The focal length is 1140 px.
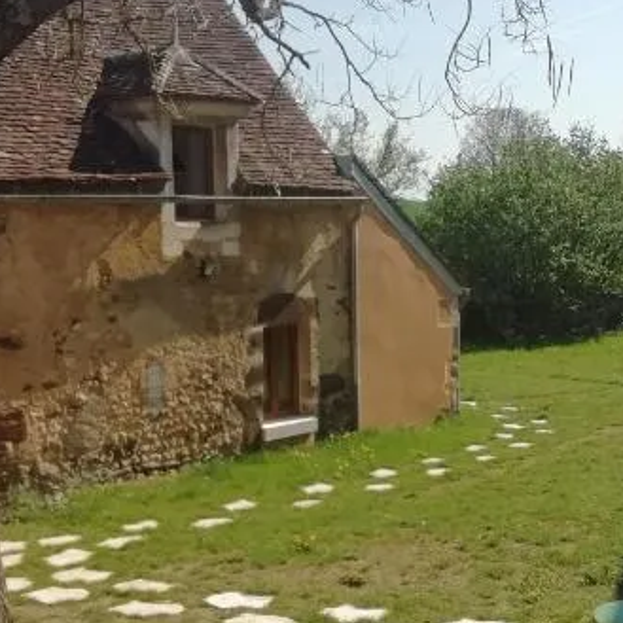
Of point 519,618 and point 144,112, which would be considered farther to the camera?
point 144,112

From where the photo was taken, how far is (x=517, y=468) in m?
13.0

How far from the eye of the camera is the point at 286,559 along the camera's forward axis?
9.31 metres

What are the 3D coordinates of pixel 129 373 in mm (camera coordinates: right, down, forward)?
(-1974, 682, 12410)

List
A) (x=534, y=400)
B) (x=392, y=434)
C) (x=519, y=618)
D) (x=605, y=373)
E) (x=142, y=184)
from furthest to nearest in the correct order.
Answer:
(x=605, y=373) > (x=534, y=400) > (x=392, y=434) > (x=142, y=184) > (x=519, y=618)

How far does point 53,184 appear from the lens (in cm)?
1161

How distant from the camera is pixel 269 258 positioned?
14022mm

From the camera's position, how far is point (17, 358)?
11.3 m

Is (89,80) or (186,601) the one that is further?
(89,80)

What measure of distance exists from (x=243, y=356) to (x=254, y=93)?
3235mm

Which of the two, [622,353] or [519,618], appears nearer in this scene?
[519,618]

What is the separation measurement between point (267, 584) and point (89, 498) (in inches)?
139

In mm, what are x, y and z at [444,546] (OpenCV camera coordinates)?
(1135, 2011, 9641)

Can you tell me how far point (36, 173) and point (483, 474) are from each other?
584 cm

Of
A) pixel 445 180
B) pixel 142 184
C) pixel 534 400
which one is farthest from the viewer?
pixel 445 180

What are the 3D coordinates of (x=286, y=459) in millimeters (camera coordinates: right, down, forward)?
(-293, 1771, 13580)

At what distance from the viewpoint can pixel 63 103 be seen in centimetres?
1276

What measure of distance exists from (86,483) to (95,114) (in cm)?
412

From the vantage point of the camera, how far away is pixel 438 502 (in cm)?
1130

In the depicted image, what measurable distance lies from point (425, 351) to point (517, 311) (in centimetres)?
1232

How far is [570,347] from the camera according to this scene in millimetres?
26793

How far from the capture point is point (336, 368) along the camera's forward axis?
596 inches

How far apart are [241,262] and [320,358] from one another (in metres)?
1.98
